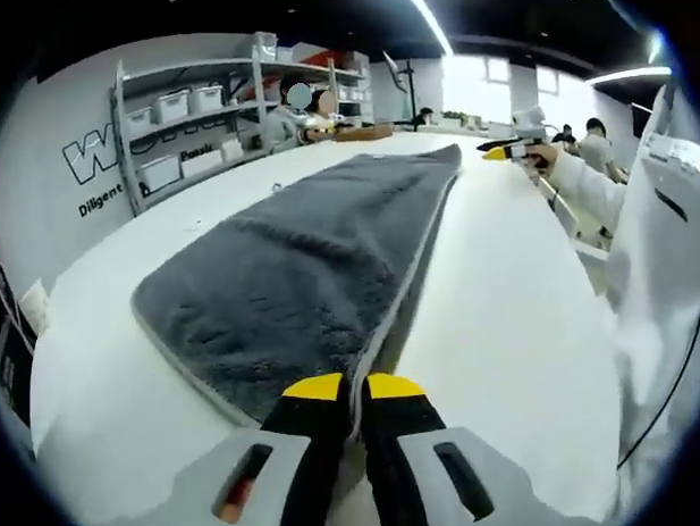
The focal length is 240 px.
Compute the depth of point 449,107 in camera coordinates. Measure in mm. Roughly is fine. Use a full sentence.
The camera is separated from point 449,107 by 4894 mm.

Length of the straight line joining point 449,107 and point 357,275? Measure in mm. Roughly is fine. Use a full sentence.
distance from point 449,107 to point 357,275 is roughly 6699 mm

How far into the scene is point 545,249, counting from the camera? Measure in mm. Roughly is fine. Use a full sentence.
The z-distance from the camera to point 545,249 is 213 mm.

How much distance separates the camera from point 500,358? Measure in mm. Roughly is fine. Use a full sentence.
The z-distance from the camera to point 500,358 is 121 mm.

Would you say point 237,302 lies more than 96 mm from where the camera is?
Yes.

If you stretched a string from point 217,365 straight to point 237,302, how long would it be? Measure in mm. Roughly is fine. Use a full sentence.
The estimated distance from point 237,302 to point 217,365 is 64 mm.

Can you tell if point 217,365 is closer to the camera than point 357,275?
Yes.

